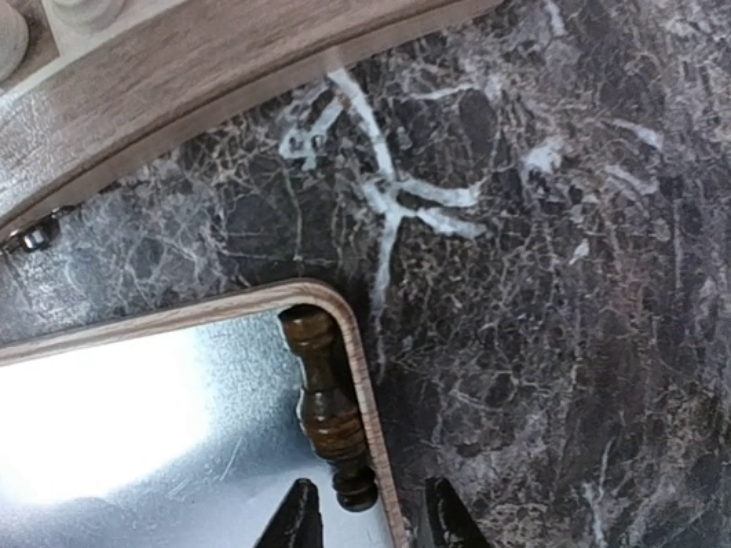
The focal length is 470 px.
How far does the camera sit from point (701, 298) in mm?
145

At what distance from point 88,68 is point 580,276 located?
141mm

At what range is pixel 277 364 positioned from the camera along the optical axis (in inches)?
4.68

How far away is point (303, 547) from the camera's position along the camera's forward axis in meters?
0.07

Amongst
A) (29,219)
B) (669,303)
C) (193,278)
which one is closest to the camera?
(29,219)

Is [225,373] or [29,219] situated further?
[225,373]

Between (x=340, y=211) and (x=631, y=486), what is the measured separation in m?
0.15

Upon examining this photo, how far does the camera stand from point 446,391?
0.427ft

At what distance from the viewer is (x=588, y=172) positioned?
0.13 metres

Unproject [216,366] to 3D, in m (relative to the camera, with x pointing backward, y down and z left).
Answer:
(-0.117, 0.024, 0.038)

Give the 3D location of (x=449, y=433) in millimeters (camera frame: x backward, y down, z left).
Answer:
(-132, 47, -25)

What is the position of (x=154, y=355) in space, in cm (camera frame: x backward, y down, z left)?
(-11.3, 2.1, 5.5)

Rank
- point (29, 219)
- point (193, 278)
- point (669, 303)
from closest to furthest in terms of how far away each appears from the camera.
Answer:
point (29, 219) < point (193, 278) < point (669, 303)

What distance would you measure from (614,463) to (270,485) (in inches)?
4.71

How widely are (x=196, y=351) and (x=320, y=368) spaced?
0.03 meters

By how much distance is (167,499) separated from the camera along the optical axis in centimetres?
11.9

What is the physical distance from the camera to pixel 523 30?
0.400 ft

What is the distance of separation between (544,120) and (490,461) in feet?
0.34

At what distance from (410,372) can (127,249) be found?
0.270 ft

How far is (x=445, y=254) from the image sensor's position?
0.411 ft

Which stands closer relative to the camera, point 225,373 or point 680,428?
point 225,373

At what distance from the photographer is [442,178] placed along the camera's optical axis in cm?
12.3
